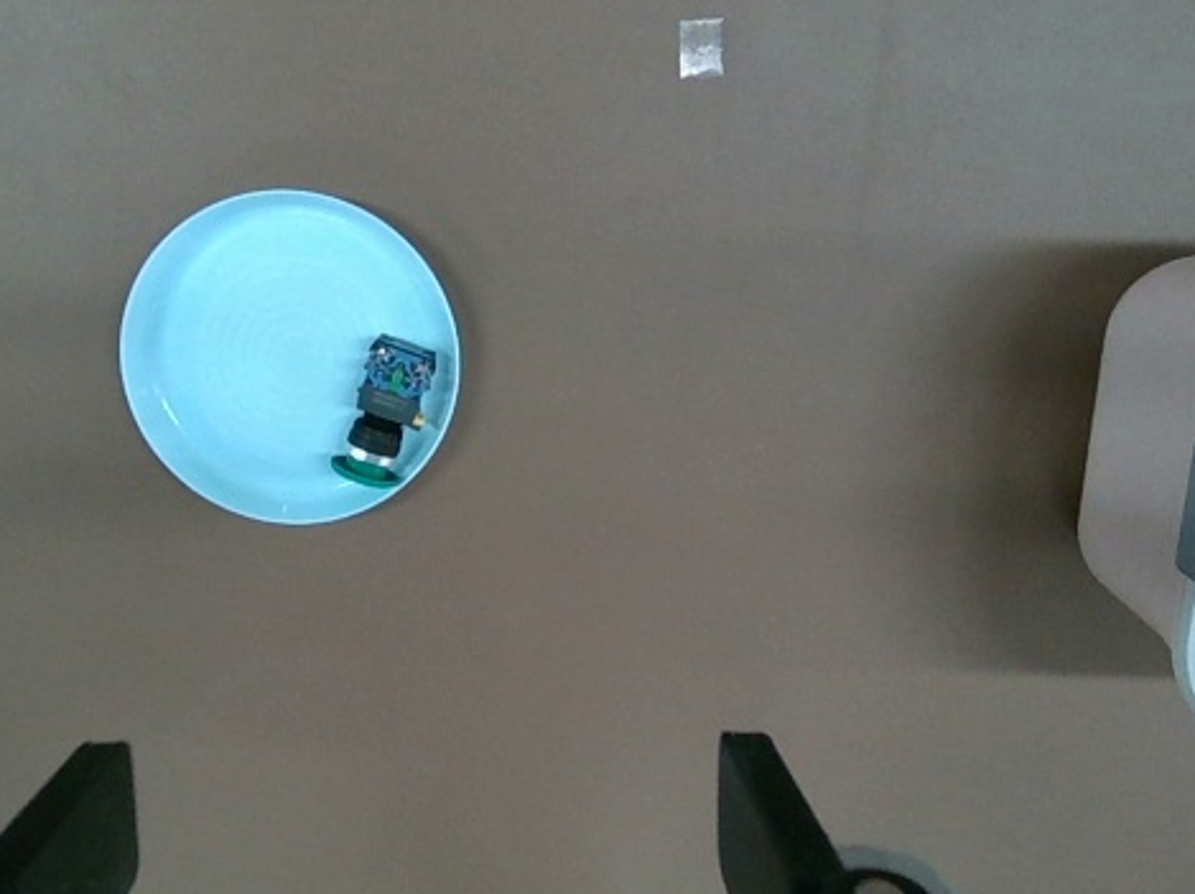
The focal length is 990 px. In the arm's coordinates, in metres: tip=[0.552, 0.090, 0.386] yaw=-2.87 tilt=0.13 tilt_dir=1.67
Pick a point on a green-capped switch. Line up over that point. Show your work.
Green-capped switch: pixel (388, 411)
Spot straight below the gripper: (492, 336)
Offset right in the image ≈ -0.054 m
Offset up in the image ≈ -0.035 m
Image right, in the arm's axes = (cos(yaw), sin(yaw)) = (cos(-2.87), sin(-2.87)) = (-0.963, -0.268)
Image up, in the arm's axes = (-sin(yaw), cos(yaw)) = (0.268, -0.963)
Move = offset right * image right + offset up * image up = -0.054 * (-0.963, -0.268) + (-0.035) * (0.268, -0.963) = (0.043, 0.048) m
New position = tip + move = (0.552, 0.090) + (0.043, 0.048) = (0.595, 0.138) m
Length of the move = sqrt(0.043^2 + 0.048^2) = 0.064 m
Lined up before the move (within 0.02 m)? 0.064 >= 0.02, so no
